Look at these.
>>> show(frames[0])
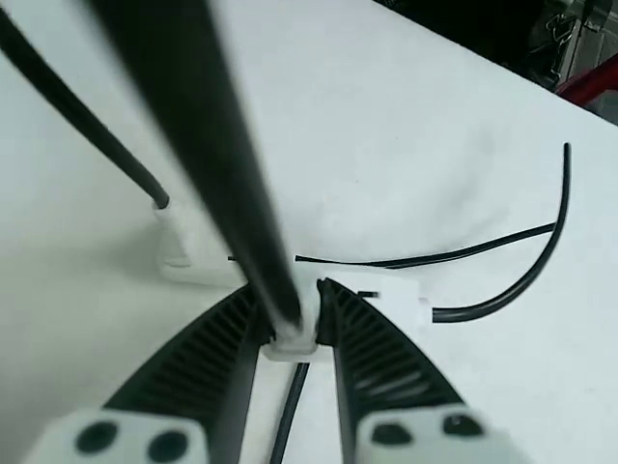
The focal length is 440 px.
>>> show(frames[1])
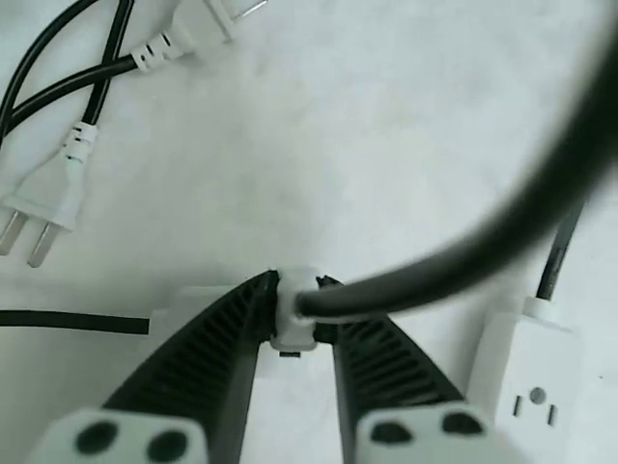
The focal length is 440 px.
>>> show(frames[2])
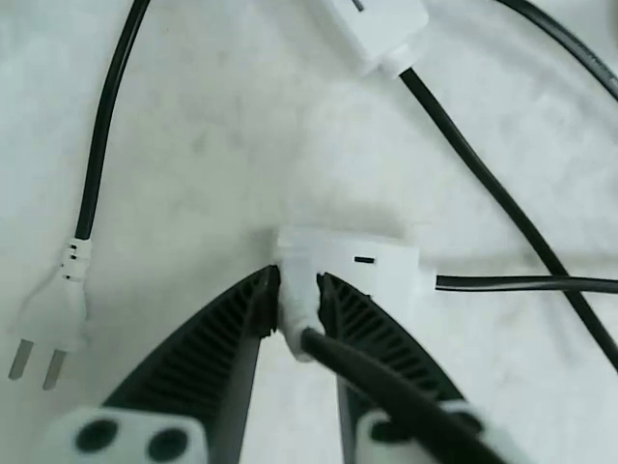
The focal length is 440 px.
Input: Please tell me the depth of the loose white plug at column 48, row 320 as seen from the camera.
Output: 165 mm.
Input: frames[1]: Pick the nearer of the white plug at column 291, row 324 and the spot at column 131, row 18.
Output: The white plug at column 291, row 324.
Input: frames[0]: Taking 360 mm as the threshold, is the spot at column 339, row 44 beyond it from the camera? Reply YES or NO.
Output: NO.
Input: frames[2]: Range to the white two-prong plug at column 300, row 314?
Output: 116 mm.
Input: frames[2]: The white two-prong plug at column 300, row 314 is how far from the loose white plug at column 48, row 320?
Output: 108 mm.
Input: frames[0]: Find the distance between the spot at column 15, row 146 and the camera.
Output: 218 mm.
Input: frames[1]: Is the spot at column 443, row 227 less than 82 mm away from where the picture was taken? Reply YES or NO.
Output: NO.
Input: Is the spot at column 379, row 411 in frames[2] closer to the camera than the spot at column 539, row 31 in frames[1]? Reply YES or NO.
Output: YES.
